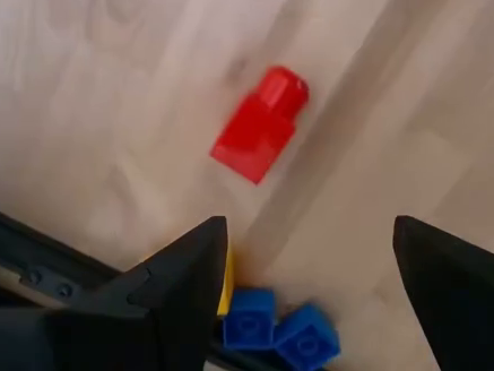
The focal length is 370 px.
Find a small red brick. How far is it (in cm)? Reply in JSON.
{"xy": [261, 124], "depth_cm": 18.3}
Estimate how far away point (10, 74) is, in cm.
21.0
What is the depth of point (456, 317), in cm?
7.4
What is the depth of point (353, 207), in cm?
23.0
